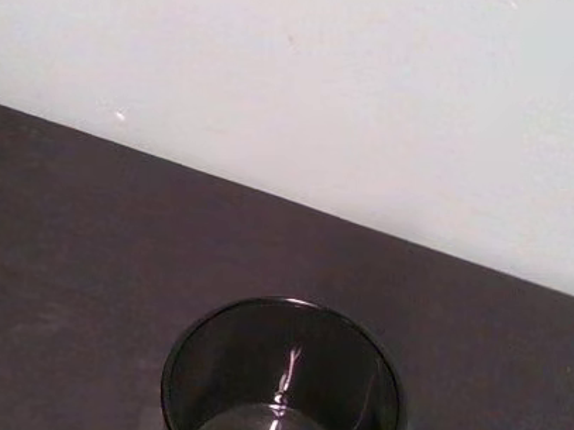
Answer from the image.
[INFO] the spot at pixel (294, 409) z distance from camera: 19.1 cm
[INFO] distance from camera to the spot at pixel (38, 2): 32.1 cm
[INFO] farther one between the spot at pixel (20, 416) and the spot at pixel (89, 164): The spot at pixel (89, 164)
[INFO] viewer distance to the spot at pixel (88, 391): 20.8 cm
